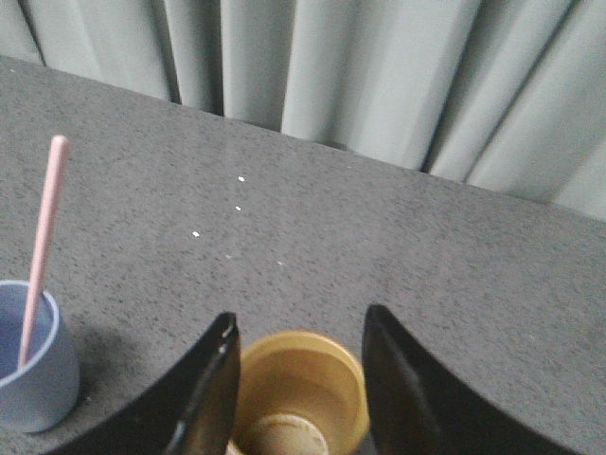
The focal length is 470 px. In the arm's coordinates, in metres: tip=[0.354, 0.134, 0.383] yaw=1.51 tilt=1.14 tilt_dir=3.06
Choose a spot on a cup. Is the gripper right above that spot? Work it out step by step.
Cup: pixel (39, 393)
Going straight down, the gripper lands: below the picture
Error right in the picture ≈ -0.163 m
Error up in the picture ≈ 0.068 m
Picture right, in the arm's axes = (cos(yaw), sin(yaw)) = (cos(1.51), sin(1.51)) = (0.061, 0.998)
Picture up, in the arm's axes = (-sin(yaw), cos(yaw)) = (-0.998, 0.061)
Move = error right * picture right + error up * picture up = -0.163 * (0.061, 0.998) + 0.068 * (-0.998, 0.061) = (-0.078, -0.159) m
Target = tip + move = (0.354, 0.134) + (-0.078, -0.159) = (0.276, -0.025) m
Distance to move = sqrt((-0.078)^2 + (-0.159)^2) = 0.177 m
Lined up (within 0.02 m)? 0.177 >= 0.02, so no
